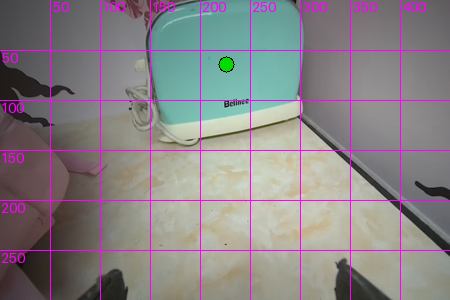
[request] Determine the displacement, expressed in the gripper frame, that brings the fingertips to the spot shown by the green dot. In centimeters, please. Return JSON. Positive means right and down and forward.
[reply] {"right_cm": -0.9, "down_cm": -6.1, "forward_cm": 29.2}
